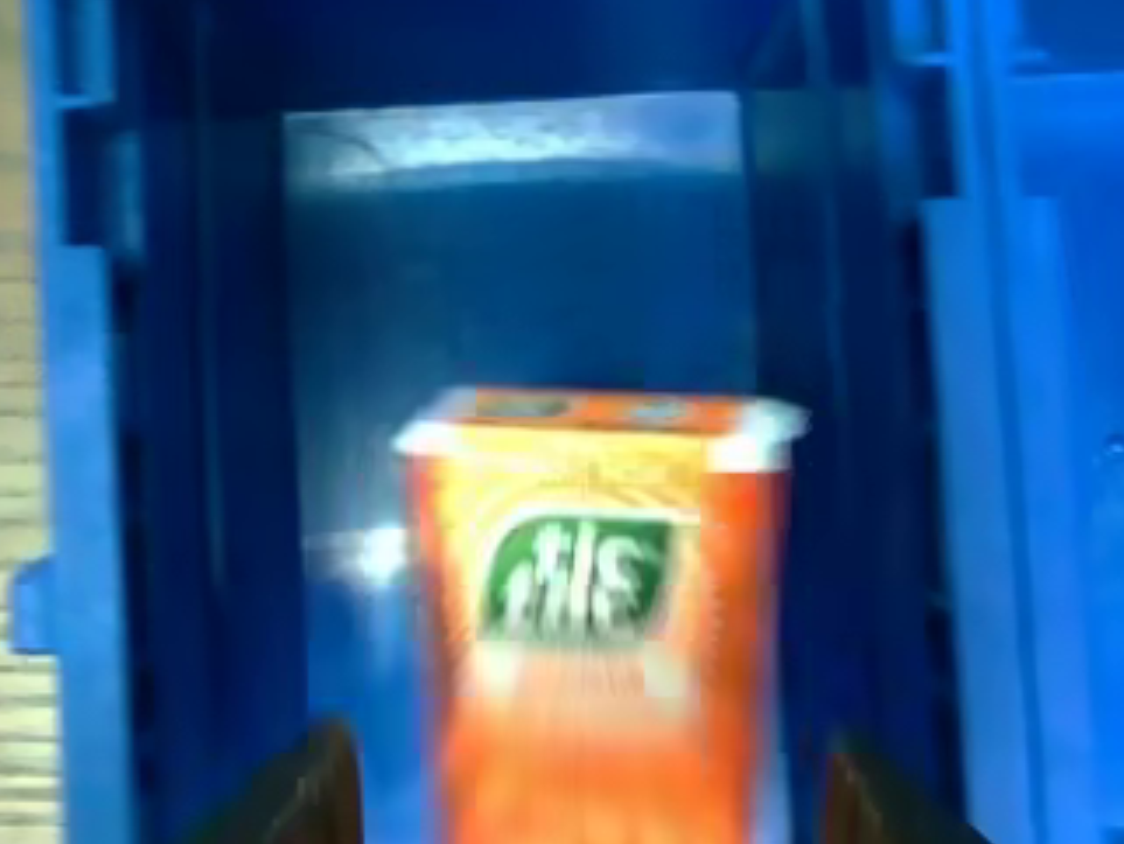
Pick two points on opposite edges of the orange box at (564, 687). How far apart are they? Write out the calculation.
Actual size: about 4.5 cm
Opposite edges: (424, 677), (767, 703)
Size in pixels = sqrt((767 - 424)^2 + (703 - 677)^2) = 344 px
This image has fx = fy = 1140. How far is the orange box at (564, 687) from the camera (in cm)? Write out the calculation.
Depth = focal length * actual size / size in pixels = 1140 * 4.5 / 344 = 14.9 cm
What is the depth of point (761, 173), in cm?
18.5
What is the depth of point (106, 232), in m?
0.122
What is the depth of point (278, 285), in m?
0.185
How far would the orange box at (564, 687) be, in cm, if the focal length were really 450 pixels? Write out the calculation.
Depth = focal length * actual size / size in pixels = 450 * 4.5 / 344 = 5.9 cm
